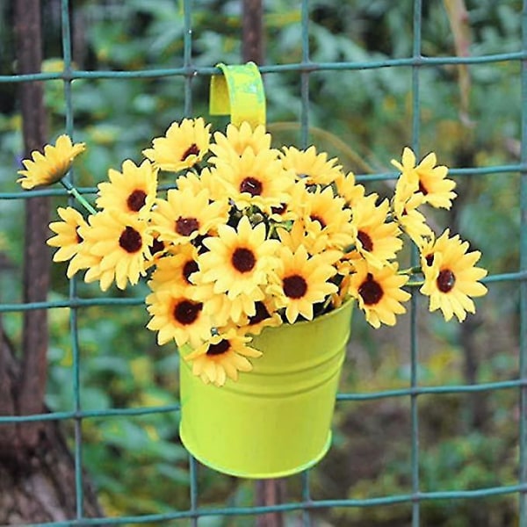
> Given point (2,379) and the chartreuse painted bucket seen at (270,401), return the one closer to the camera.
A. the chartreuse painted bucket seen at (270,401)
B. point (2,379)
A. the chartreuse painted bucket seen at (270,401)
> If I'm looking through this camera, how far away is the bucket handle loop?
A. 111.4 cm
B. 447.5 cm
C. 223.2 cm
A. 111.4 cm
> Depth of the dark brown flower center seen at (371,291) from the viewer?
A. 109.4 cm
B. 51.8 cm
C. 24.5 cm
D. 11.6 cm
A. 109.4 cm
> what is distance of the green stem seen at (77,196) to the camera
A. 111.5 cm
B. 323.1 cm
C. 65.5 cm
D. 189.8 cm
A. 111.5 cm
